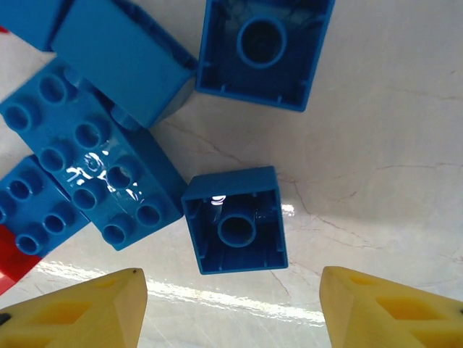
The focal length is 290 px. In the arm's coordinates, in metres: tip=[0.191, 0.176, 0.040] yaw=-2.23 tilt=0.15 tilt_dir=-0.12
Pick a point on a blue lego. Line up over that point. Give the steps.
Blue lego: pixel (232, 208)
Spot straight below the gripper: (234, 264)
Error right in the image ≈ 0.000 m
Error up in the image ≈ 0.021 m
Image right, in the arm's axes = (cos(yaw), sin(yaw)) = (cos(-2.23), sin(-2.23)) = (-0.612, -0.790)
Image up, in the arm's axes = (-sin(yaw), cos(yaw)) = (0.790, -0.612)
Move = error right × image right + error up × image up = 0.000 × (-0.612, -0.790) + 0.021 × (0.790, -0.612) = (0.017, -0.013) m
Goal = tip + move = (0.191, 0.176) + (0.017, -0.013) = (0.208, 0.163) m
Distance to move = √(0.017² + (-0.013)²) = 0.021 m
Already lined up (within 0.02 m)? 0.021 ≥ 0.02, so no
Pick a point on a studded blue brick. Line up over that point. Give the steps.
Studded blue brick: pixel (37, 210)
Spot straight below the gripper: (234, 264)
Error right in the image ≈ -0.072 m
Error up in the image ≈ 0.018 m
Image right, in the arm's axes = (cos(yaw), sin(yaw)) = (cos(-2.23), sin(-2.23)) = (-0.612, -0.790)
Image up, in the arm's axes = (-sin(yaw), cos(yaw)) = (0.790, -0.612)
Move = error right × image right + error up × image up = -0.072 × (-0.612, -0.790) + 0.018 × (0.790, -0.612) = (0.058, 0.046) m
Goal = tip + move = (0.191, 0.176) + (0.058, 0.046) = (0.249, 0.222) m
Distance to move = √(0.058² + 0.046²) = 0.074 m
Already lined up (within 0.02 m)? 0.074 ≥ 0.02, so no
